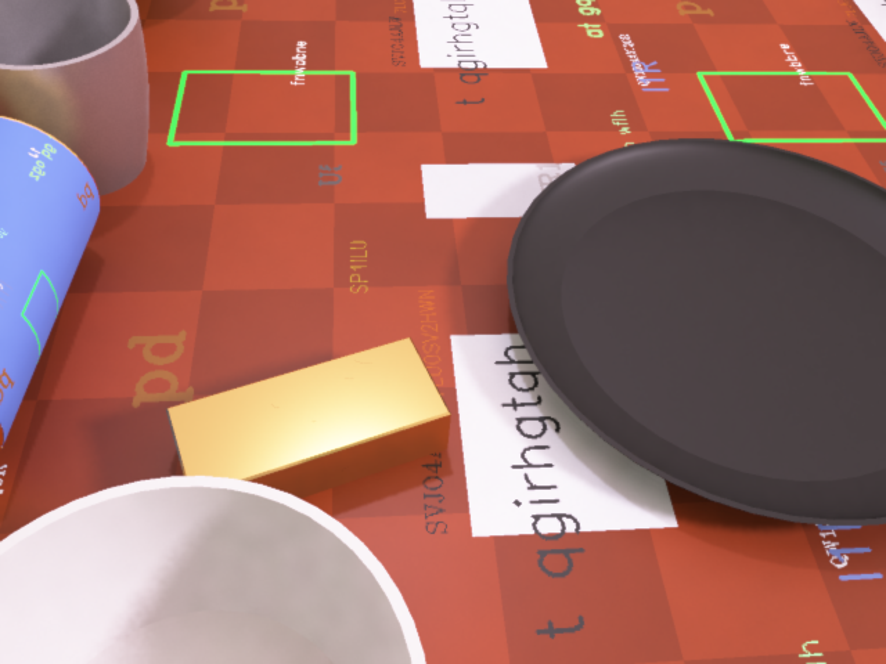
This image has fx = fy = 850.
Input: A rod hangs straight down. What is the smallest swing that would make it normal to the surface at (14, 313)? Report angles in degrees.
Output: approx. 68 degrees
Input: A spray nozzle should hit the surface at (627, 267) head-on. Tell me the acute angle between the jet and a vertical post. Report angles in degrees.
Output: approx. 0 degrees
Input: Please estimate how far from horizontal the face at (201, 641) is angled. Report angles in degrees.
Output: approx. 0 degrees
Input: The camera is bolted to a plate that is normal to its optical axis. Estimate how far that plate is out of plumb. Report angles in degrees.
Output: approx. 49 degrees
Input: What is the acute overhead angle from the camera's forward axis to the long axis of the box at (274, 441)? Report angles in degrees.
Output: approx. 63 degrees
